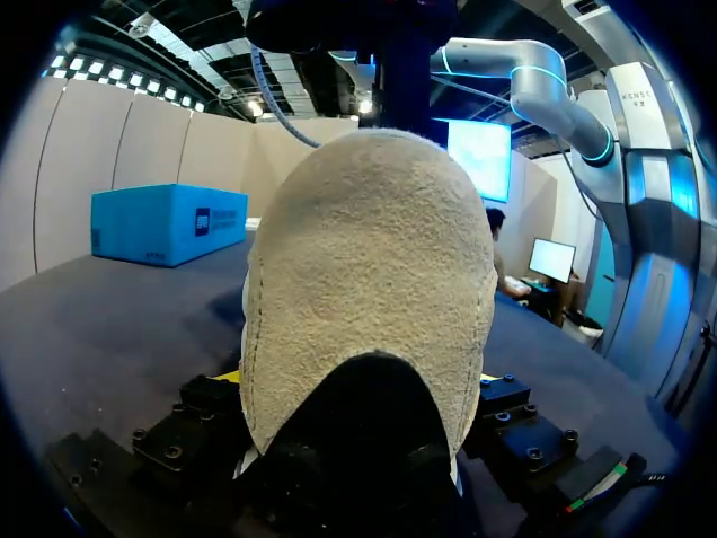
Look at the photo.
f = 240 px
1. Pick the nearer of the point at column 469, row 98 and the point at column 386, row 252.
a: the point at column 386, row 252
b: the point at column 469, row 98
a
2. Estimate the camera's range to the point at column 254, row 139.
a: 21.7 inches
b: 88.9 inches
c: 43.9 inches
b
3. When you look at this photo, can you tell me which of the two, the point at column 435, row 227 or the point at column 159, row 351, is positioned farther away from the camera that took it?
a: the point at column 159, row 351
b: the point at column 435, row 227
a
